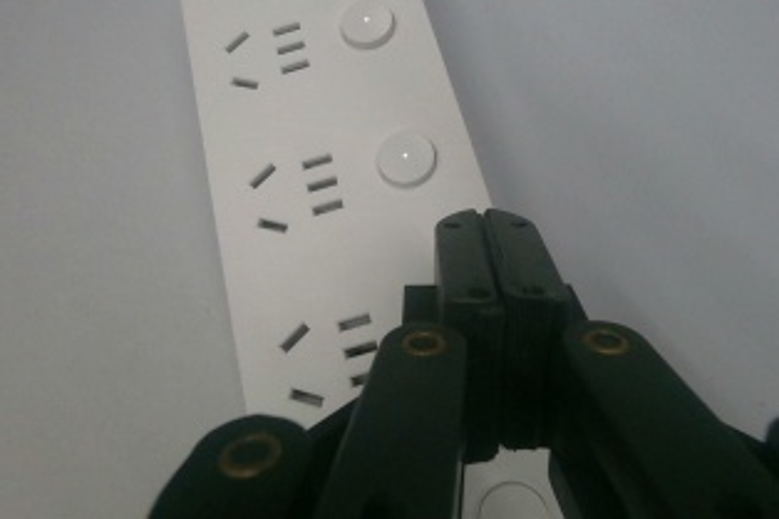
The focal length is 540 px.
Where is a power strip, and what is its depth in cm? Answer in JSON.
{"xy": [343, 167], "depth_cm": 13.4}
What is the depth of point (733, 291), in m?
0.147
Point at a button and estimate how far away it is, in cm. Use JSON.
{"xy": [405, 152], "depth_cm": 13.2}
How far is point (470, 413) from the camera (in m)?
0.074
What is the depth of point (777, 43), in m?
0.169
